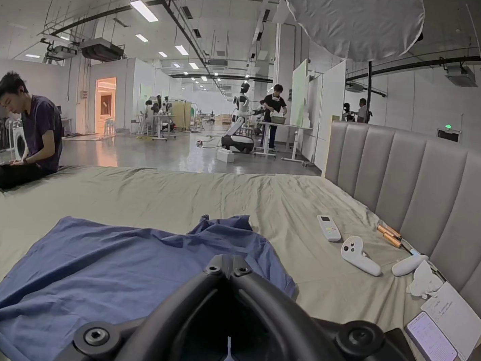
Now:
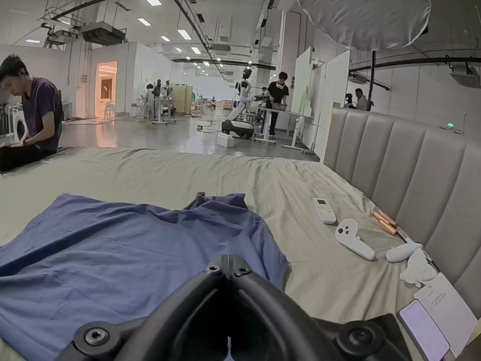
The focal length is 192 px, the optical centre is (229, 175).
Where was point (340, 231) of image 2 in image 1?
[345, 248]
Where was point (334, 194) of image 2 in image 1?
[337, 209]
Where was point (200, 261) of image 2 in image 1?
hidden
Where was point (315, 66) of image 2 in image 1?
[311, 78]
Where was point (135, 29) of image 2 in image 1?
[133, 45]
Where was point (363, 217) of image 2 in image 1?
[367, 231]
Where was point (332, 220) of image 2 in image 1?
[337, 237]
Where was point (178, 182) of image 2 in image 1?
[181, 203]
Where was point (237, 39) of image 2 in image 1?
[234, 54]
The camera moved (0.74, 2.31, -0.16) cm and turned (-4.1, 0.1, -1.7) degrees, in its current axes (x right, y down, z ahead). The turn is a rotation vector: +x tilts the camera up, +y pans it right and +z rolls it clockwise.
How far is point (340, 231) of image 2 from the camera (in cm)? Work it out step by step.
Same point in image 1: (345, 248)
Lens distortion: too large to triangulate
Depth: about 42.7 cm
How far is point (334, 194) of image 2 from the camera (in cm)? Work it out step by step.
Same point in image 1: (337, 209)
Lens distortion: too large to triangulate
Depth: about 67.0 cm
